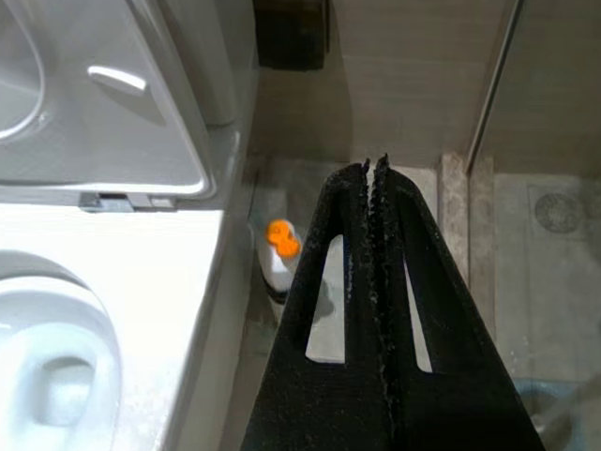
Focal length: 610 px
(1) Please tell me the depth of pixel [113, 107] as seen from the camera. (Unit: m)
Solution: ~0.471 m
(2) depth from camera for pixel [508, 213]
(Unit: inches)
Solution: ~39.6 in
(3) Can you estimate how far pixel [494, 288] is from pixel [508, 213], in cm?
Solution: ~14.6 cm
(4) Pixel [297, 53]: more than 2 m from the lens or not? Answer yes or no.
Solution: no
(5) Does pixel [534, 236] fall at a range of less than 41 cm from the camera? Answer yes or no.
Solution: no
